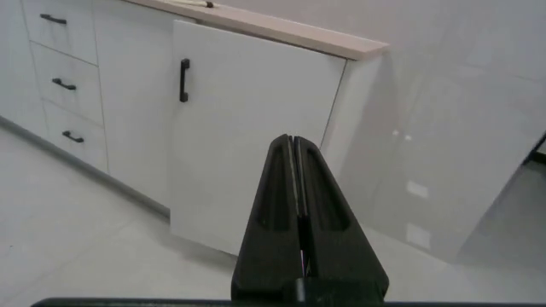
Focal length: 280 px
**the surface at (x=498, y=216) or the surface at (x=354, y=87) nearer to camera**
surface at (x=354, y=87)

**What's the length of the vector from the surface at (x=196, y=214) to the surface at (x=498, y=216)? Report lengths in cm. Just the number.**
174.2

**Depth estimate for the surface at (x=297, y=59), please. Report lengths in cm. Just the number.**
59.7

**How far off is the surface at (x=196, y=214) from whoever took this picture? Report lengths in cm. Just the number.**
90.6

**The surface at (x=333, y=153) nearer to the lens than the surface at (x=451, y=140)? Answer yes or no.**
Yes.

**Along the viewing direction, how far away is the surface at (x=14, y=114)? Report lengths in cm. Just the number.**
131.5

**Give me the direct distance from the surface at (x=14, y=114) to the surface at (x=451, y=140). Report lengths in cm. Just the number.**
192.1

